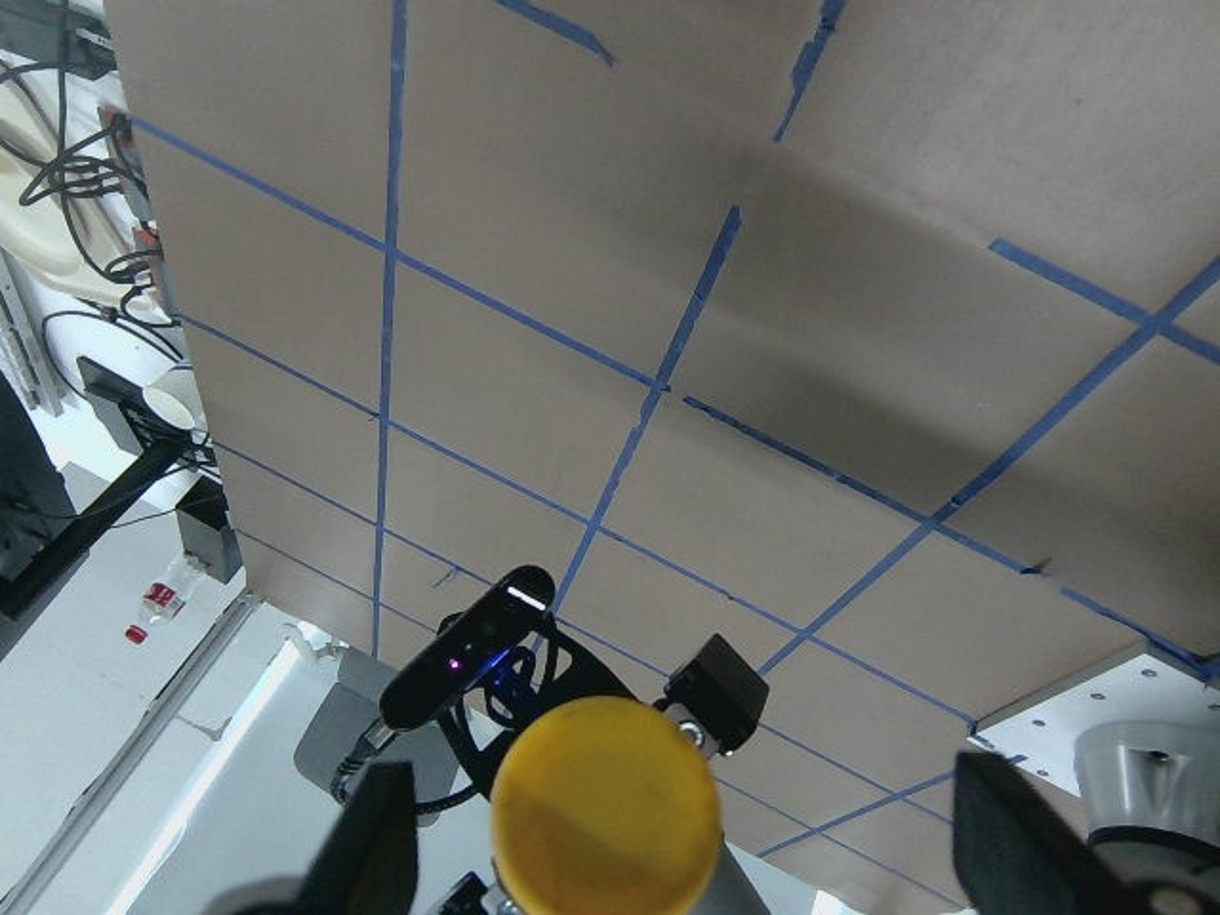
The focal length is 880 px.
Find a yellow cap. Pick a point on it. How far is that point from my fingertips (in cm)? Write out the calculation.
Where the fingertips would meet: pixel (680, 783), depth: about 16.0 cm
Yellow cap: pixel (603, 795), depth: about 14.8 cm
Forward = object depth - fingertip depth = 14.8 - 16.0 = -1.2 cm
Right of the fingertips: about -1.4 cm
Down from the fingertips: about -0.2 cm
Straight-line distance = sqrt(forward^2 + right^2 + down^2) = sqrt((-1.2)^2 + (-1.4)^2 + (-0.2)^2) = 1.9 cm
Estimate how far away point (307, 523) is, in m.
1.182
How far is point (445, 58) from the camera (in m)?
0.548
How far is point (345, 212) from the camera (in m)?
0.689
